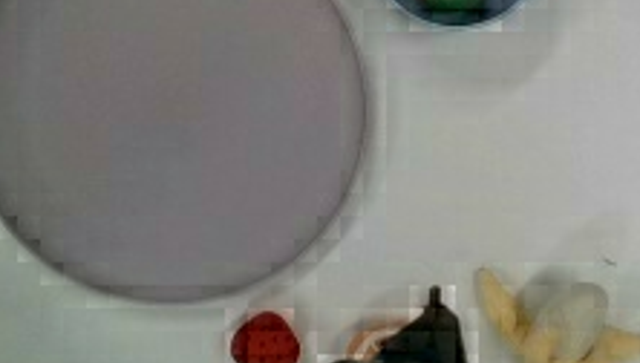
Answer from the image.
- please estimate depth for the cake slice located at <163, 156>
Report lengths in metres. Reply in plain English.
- I'd need a view that shows the cake slice, and this one doesn't.
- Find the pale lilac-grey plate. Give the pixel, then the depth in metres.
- <165, 99>, 0.592m
